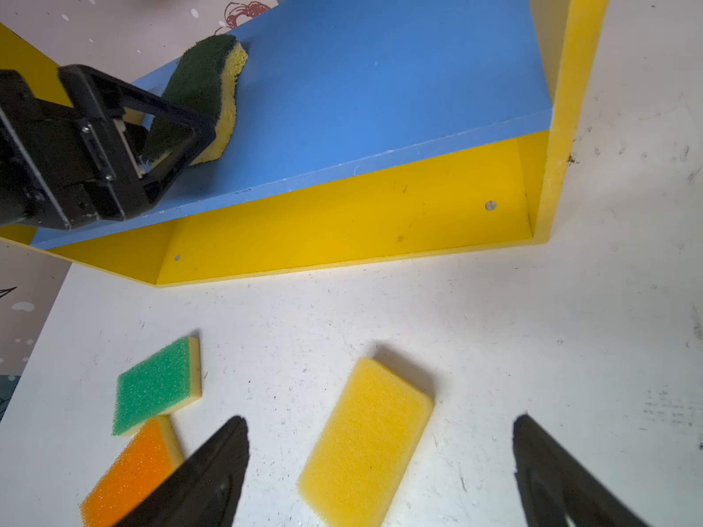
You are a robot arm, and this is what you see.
Question: To land on the green-topped yellow foam sponge @ <203, 80>, should the green sponge @ <159, 386> move up or down on screen?
Answer: up

Question: What depth direction, closer to the camera or farther from it, takes the green-topped yellow foam sponge @ <203, 80> to the green sponge @ <159, 386>?
Answer: farther

